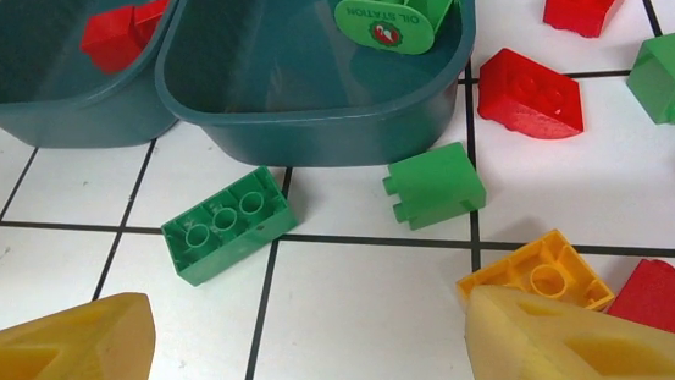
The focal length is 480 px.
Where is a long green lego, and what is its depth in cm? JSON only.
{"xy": [658, 75], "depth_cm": 22.2}
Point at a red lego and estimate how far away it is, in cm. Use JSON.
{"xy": [529, 97], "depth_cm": 23.3}
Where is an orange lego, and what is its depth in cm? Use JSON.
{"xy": [547, 268], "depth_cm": 19.2}
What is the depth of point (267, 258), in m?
0.251
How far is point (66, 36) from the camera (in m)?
0.404
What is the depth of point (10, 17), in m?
0.362
